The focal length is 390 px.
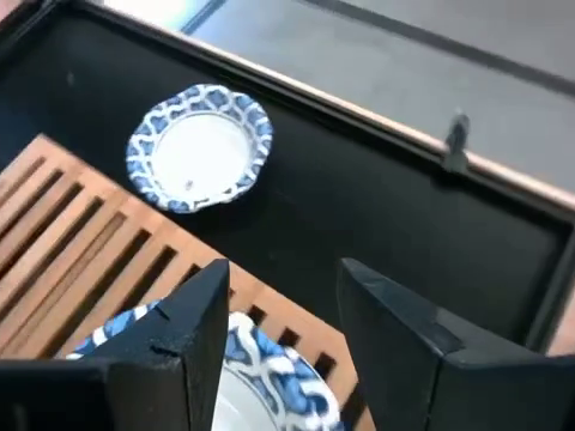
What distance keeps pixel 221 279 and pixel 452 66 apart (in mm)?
1749

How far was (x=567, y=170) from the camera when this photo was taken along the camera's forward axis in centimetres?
135.5

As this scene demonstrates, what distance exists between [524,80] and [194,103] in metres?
1.48

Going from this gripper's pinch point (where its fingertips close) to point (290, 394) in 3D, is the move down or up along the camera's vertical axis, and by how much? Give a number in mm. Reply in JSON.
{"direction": "down", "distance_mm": 79}

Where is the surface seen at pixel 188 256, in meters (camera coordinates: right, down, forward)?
(-0.073, 0.030, 0.280)

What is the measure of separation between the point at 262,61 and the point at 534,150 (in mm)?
1092

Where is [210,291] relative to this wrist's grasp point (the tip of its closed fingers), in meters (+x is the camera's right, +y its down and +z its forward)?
(-0.018, -0.002, -0.028)

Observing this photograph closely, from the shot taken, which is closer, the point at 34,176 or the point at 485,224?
the point at 34,176

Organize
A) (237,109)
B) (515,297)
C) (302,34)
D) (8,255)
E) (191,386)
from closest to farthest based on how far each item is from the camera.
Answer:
(191,386), (8,255), (515,297), (237,109), (302,34)

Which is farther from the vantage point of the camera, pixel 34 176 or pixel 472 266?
pixel 472 266

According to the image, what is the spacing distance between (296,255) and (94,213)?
0.736ft

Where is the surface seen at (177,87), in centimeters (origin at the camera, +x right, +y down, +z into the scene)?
(-16.4, -19.0, 56.8)

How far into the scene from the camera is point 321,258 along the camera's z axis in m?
0.45

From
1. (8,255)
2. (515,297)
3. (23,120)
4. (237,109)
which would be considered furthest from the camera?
(23,120)

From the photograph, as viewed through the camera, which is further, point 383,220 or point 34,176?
point 383,220

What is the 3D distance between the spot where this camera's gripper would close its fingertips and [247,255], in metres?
0.35

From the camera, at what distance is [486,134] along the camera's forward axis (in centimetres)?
143.6

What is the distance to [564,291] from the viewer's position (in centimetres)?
39.8

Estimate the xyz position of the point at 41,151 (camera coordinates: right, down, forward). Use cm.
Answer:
(-22.1, -5.8, 33.0)

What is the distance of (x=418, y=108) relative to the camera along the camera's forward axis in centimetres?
150.9

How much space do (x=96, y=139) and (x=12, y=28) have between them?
344 mm

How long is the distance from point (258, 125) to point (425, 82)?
4.245 feet

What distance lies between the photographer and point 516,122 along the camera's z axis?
1.45 metres

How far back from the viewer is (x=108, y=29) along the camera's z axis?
639mm

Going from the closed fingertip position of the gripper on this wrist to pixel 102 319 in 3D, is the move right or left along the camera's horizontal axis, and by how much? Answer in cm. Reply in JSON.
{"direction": "left", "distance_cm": 13.3}

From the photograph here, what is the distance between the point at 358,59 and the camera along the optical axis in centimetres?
164.4

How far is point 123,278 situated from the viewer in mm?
276
